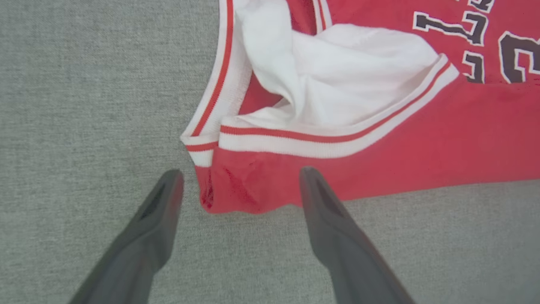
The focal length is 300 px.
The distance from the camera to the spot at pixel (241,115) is 6 in.
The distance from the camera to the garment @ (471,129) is 8 in.
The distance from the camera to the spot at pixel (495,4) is 9 in.
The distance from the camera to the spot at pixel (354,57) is 6 in.
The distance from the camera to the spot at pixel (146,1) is 6 in.
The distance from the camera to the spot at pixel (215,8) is 7 in.
